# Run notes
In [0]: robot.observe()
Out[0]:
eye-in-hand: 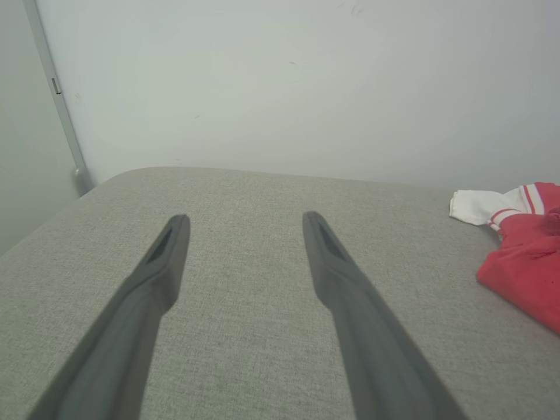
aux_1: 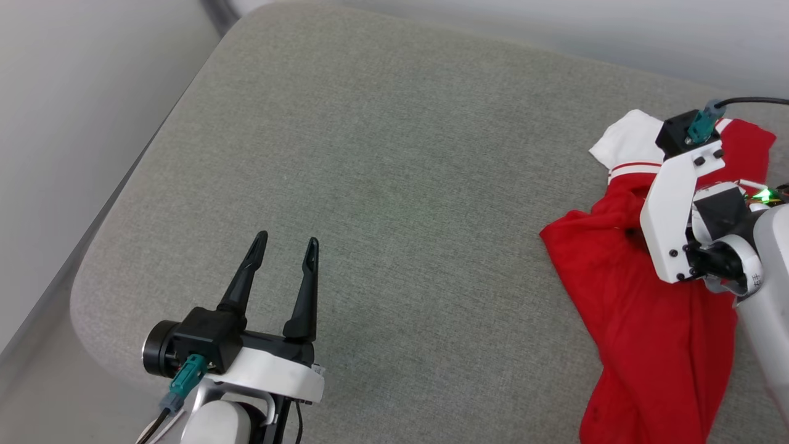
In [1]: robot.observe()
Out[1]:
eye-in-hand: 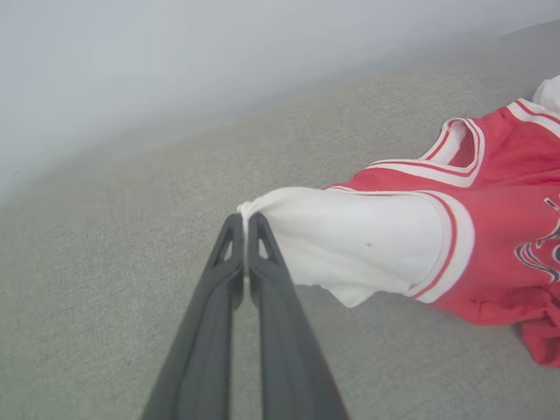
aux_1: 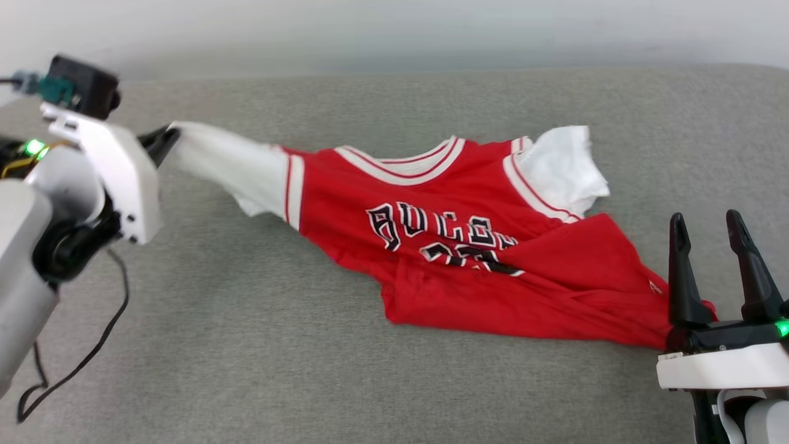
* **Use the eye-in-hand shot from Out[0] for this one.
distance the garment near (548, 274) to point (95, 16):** 797 mm
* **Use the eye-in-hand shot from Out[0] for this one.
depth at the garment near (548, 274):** 246 mm
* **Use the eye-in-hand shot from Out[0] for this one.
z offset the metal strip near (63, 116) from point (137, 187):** 207 mm
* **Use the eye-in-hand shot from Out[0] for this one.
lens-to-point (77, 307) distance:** 234 mm
